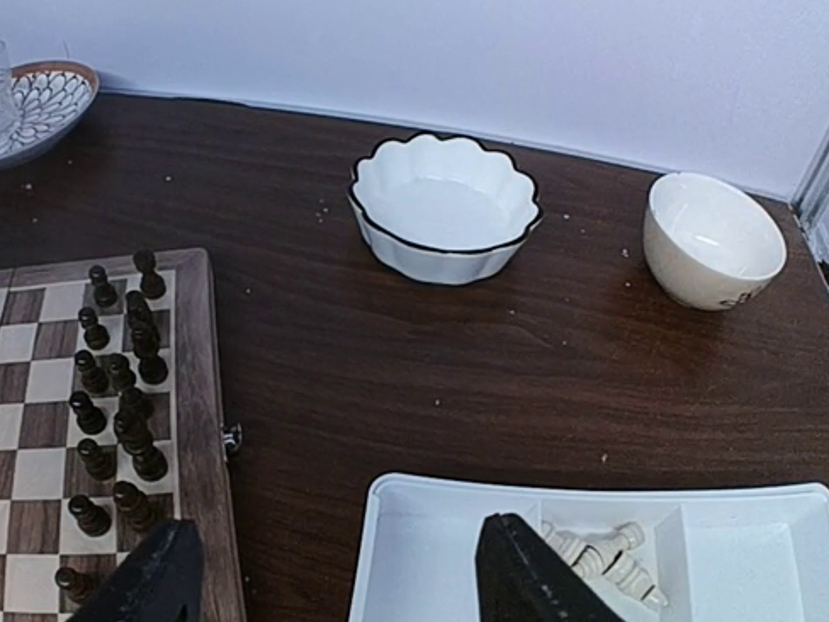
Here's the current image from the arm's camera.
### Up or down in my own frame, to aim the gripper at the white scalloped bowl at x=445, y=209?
Down

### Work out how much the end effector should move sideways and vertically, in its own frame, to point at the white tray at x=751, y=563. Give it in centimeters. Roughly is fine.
24cm right, then 17cm down

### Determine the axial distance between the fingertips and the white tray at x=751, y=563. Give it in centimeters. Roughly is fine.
8cm

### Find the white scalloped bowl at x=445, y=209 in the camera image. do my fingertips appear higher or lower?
Lower

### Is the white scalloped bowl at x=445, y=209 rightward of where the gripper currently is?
Yes

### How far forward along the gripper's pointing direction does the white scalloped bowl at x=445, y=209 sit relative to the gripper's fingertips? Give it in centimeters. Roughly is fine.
35cm

